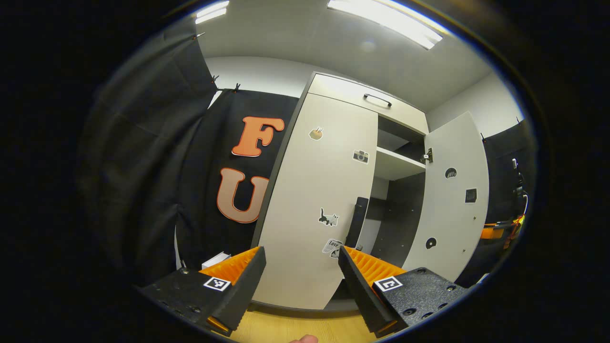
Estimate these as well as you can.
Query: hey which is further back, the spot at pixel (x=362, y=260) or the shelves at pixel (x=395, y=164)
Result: the shelves at pixel (x=395, y=164)
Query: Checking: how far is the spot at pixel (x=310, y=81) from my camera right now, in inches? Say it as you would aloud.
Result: eighteen inches
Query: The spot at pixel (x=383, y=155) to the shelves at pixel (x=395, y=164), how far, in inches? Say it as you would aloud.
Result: four inches
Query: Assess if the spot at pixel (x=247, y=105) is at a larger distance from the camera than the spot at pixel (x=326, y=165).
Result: yes
